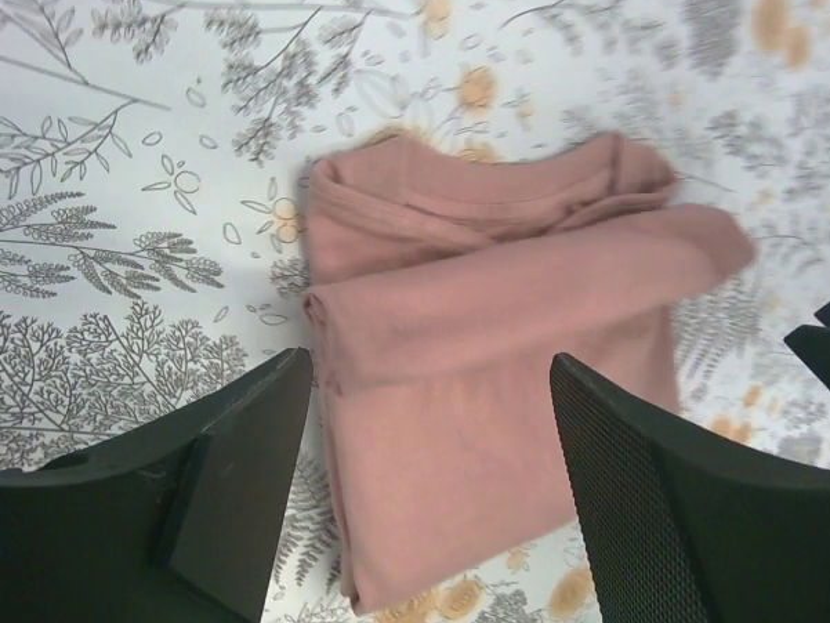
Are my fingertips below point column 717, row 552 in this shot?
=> No
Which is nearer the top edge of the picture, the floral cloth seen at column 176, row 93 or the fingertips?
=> The floral cloth seen at column 176, row 93
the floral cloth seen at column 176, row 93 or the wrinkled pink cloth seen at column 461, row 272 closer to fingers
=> The wrinkled pink cloth
